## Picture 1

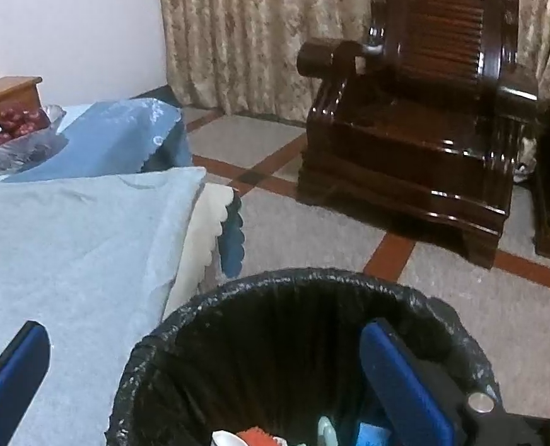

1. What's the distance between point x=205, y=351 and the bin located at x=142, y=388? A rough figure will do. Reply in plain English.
Straight line: 94 mm.
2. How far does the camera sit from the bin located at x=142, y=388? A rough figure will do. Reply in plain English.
That's 305 mm.
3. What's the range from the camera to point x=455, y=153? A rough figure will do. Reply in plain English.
Somewhere near 1125 mm.
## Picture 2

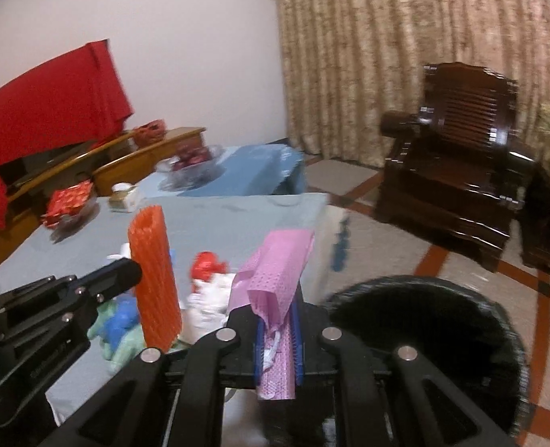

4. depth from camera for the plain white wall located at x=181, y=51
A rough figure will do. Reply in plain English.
About 1556 mm from the camera.
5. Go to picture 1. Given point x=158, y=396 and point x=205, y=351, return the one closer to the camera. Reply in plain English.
Point x=158, y=396 is nearer.
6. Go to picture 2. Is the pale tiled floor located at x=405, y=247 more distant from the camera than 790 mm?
yes
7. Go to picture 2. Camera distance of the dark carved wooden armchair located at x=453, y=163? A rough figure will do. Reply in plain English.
About 1180 mm from the camera.
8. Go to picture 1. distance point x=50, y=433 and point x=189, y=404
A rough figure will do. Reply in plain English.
Close to 152 mm.
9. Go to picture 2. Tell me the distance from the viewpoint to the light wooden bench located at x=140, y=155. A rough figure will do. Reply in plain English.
About 1345 mm.
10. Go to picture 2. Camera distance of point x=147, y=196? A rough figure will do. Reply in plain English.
Somewhere near 814 mm.
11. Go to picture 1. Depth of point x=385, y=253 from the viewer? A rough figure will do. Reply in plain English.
It's 1288 mm away.
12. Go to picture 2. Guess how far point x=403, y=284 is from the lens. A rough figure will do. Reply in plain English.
Its depth is about 313 mm.
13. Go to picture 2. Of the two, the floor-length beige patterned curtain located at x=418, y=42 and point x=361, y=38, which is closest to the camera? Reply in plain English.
The floor-length beige patterned curtain located at x=418, y=42 is closer to the camera.
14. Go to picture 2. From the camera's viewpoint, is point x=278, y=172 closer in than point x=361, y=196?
yes
